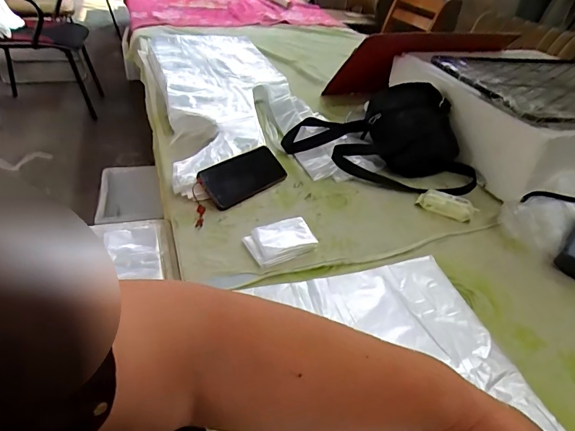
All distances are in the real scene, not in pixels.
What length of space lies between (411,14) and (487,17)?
56.4 cm

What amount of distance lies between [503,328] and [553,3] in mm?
1982

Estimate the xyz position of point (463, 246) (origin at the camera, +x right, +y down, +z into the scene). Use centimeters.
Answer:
(27.9, 4.9, 64.8)

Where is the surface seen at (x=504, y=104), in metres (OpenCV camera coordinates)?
(0.374, -0.191, 0.703)

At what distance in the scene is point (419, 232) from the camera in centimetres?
66.9

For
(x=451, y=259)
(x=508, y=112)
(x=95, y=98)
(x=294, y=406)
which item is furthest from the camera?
(x=95, y=98)

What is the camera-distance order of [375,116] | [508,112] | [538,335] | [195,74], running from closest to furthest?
[538,335] → [508,112] → [375,116] → [195,74]

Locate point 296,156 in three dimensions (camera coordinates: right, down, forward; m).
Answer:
(0.019, -0.121, 0.838)

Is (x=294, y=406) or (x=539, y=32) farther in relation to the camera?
(x=539, y=32)

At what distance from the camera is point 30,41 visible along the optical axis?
1.897 metres

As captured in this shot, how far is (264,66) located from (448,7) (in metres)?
1.367

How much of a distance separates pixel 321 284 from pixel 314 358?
0.914ft

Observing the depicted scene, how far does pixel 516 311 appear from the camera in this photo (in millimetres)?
554

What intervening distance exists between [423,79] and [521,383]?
61.7cm

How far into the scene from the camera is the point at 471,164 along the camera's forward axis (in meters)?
0.802

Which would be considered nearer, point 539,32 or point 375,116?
point 375,116

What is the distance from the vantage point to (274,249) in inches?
23.42

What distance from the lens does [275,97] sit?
3.342 ft

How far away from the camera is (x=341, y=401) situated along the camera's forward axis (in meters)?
0.288

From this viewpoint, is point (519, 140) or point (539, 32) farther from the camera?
point (539, 32)

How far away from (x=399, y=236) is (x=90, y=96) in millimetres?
2308

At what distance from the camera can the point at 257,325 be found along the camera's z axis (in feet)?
0.879

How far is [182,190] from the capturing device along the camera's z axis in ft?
2.289
